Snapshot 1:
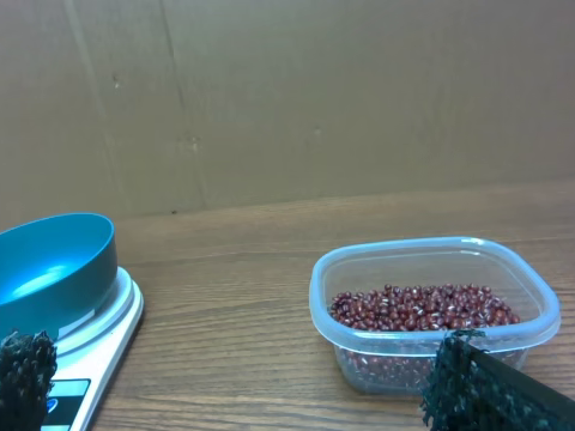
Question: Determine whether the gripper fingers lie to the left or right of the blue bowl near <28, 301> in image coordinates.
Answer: right

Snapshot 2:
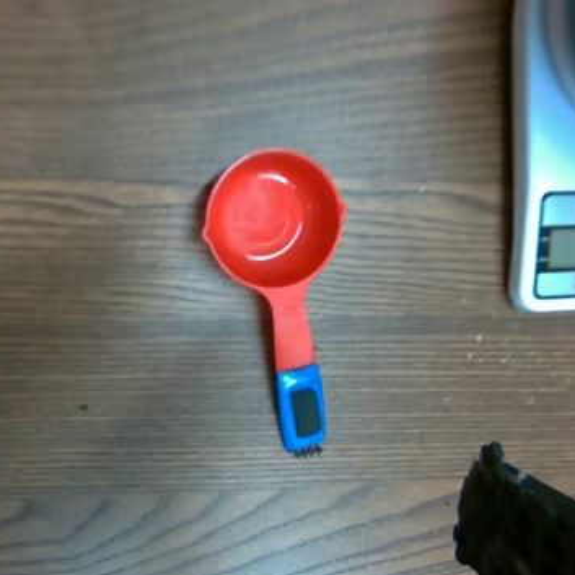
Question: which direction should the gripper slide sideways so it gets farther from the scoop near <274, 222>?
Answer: left

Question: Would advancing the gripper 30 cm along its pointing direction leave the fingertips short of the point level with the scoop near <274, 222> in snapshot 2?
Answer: no

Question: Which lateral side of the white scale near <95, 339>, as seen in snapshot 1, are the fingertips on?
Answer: right

